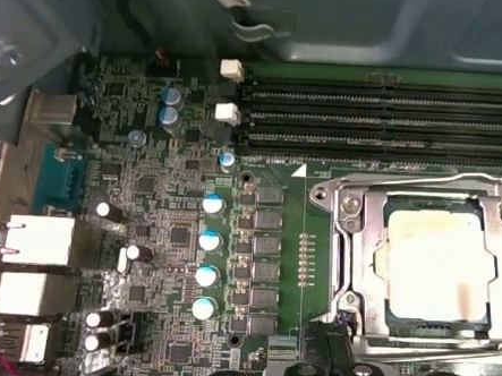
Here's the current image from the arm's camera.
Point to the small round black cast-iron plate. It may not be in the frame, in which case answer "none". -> none
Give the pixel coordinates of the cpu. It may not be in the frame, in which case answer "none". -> (x=437, y=265)
